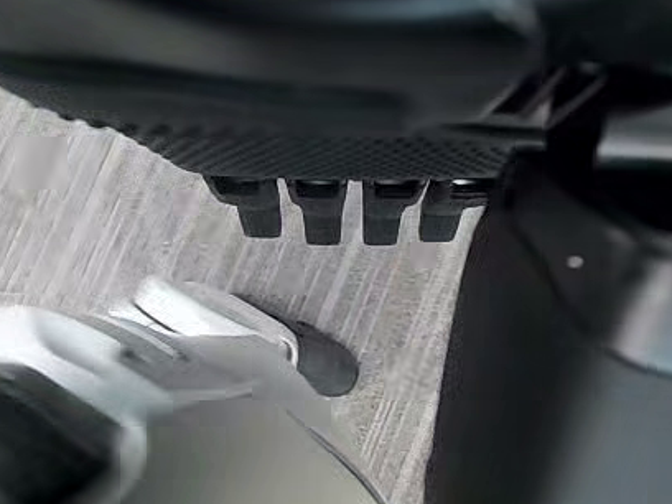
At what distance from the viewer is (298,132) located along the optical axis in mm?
66

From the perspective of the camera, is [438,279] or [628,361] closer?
[628,361]

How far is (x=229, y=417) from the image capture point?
0.323 feet

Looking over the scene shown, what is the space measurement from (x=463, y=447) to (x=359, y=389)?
572 millimetres

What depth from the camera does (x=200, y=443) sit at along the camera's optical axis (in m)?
0.088

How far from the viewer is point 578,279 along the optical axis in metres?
0.047

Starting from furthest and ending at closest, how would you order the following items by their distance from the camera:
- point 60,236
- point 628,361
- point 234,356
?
1. point 60,236
2. point 234,356
3. point 628,361

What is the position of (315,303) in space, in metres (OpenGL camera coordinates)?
(-0.025, -0.066, -0.613)

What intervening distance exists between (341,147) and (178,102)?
0.078 ft

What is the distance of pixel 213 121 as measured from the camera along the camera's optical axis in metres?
0.063

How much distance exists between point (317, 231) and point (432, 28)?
0.094m

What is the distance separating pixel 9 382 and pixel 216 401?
0.122ft

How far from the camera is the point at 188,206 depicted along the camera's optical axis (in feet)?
2.017

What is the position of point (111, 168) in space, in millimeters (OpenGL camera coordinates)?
(-270, 99, -614)

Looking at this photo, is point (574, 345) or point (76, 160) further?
point (76, 160)

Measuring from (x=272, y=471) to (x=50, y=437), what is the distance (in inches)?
1.45

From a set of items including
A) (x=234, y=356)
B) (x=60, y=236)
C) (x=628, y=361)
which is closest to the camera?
(x=628, y=361)

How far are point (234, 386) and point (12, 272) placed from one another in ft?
2.103

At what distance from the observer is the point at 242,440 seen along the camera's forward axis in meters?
0.093

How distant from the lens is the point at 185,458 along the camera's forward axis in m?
0.083

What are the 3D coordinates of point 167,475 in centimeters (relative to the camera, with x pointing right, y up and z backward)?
(-2.7, -3.6, -7.8)

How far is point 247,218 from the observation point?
0.130 m

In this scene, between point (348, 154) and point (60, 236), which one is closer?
point (348, 154)
